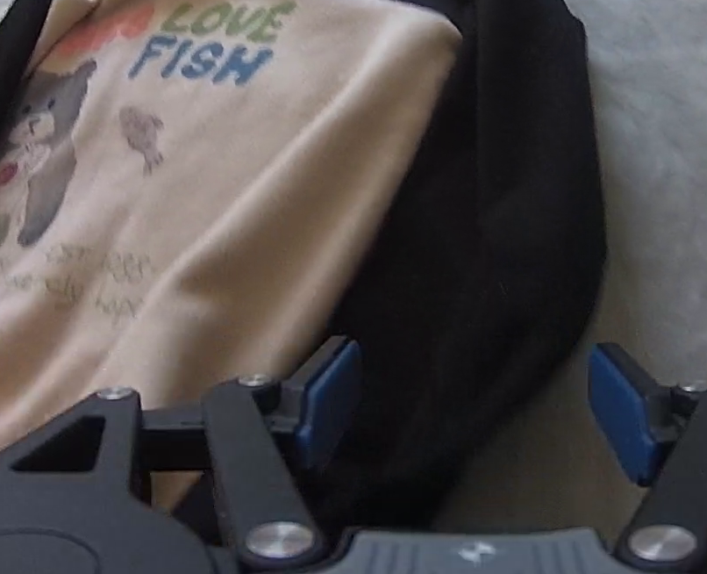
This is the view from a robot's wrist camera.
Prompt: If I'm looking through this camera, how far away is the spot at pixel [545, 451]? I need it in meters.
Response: About 0.178 meters

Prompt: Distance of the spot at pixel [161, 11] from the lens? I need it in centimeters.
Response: About 32.1 centimeters

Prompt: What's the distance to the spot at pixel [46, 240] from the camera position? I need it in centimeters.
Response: About 26.6 centimeters

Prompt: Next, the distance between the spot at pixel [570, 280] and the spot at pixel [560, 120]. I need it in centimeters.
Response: About 6.3 centimeters

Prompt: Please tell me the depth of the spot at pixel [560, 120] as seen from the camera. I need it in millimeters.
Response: About 209 millimeters

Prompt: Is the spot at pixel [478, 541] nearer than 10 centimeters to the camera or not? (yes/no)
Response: Yes

